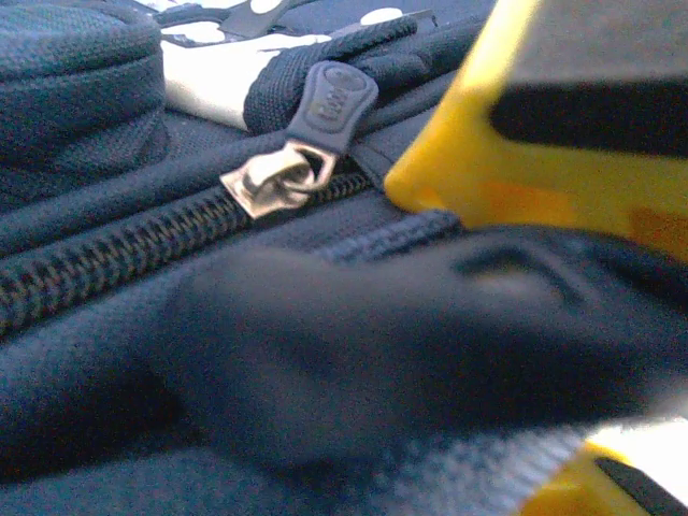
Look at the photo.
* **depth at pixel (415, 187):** 2 in
